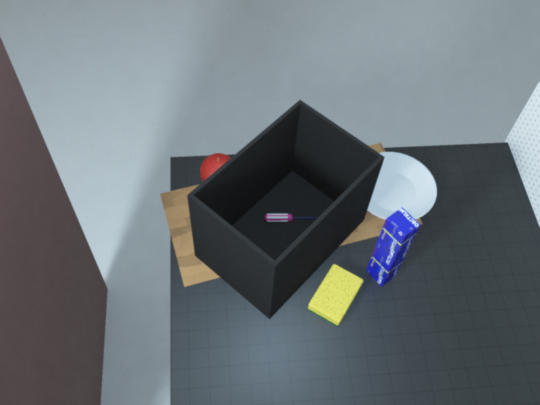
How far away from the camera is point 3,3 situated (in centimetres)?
260.4

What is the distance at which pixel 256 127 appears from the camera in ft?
7.519

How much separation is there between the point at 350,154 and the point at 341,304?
0.285m

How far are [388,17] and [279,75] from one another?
23.69 inches

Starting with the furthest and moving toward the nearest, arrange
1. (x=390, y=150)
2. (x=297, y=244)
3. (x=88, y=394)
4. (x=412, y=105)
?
(x=412, y=105)
(x=88, y=394)
(x=390, y=150)
(x=297, y=244)

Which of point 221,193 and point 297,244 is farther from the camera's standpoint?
point 221,193

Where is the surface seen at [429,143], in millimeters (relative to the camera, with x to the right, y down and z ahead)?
(595, -220, 2284)

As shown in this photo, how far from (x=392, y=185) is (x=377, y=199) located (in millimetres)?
51

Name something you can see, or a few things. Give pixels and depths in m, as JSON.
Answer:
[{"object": "plate", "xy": [402, 187], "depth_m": 1.335}, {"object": "screwdriver", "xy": [281, 218], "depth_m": 1.261}, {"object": "sponge", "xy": [335, 295], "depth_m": 1.166}, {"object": "box", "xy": [392, 246], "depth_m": 1.090}]

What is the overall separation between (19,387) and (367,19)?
2110 mm

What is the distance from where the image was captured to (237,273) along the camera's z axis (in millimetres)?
1120

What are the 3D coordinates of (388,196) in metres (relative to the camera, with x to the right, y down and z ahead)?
(0.255, -0.014, 1.321)

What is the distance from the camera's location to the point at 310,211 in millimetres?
1293

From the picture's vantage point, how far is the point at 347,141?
1140 millimetres

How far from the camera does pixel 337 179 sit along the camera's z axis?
4.088 feet

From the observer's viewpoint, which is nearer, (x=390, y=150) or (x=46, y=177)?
(x=46, y=177)

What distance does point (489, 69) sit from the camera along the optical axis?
250.8 centimetres

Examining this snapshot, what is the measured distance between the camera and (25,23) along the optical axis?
2.542 m
